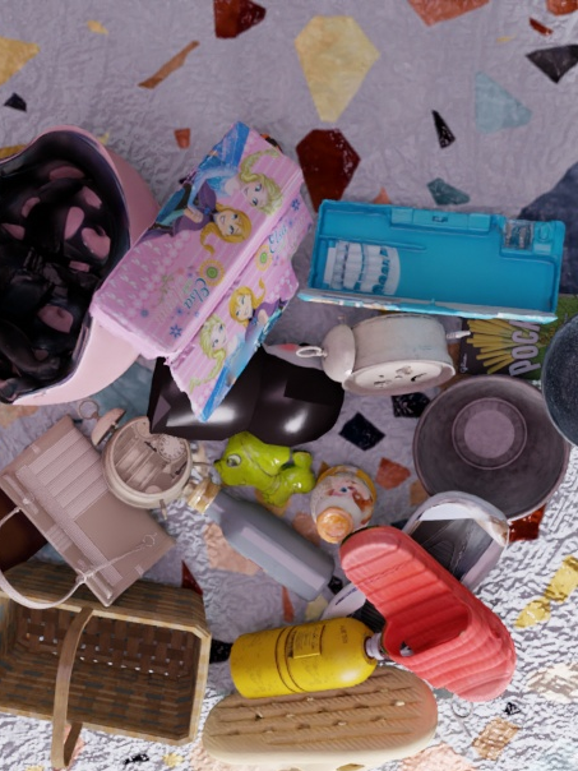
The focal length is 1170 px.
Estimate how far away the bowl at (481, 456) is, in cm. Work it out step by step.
Opposite edges: (411, 447), (571, 447)
True span ~ 15.3 cm
Span in pixels = 571 - 411 = 160 px
Depth = focal length * true span / span in pixels = 1170 * 15.3 / 160 = 111.9 cm
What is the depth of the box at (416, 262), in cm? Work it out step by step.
Opposite edges: (311, 249), (560, 274)
True span ~ 22.6 cm
Span in pixels = sqrt((560 - 311)**2 + (274 - 249)**2) = 250 px
Depth = focal length * true span / span in pixels = 1170 * 22.6 / 250 = 105.8 cm
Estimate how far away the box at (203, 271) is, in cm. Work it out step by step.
Opposite edges: (298, 165), (144, 357)
True span ~ 21.2 cm
Span in pixels = sqrt((298 - 144)**2 + (357 - 165)**2) = 246 px
Depth = focal length * true span / span in pixels = 1170 * 21.2 / 246 = 100.8 cm
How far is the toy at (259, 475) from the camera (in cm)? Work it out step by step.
Opposite edges: (219, 458), (313, 487)
True span ~ 10.0 cm
Span in pixels = sqrt((313 - 219)**2 + (487 - 458)**2) = 98 px
Depth = focal length * true span / span in pixels = 1170 * 10.0 / 98 = 119.4 cm
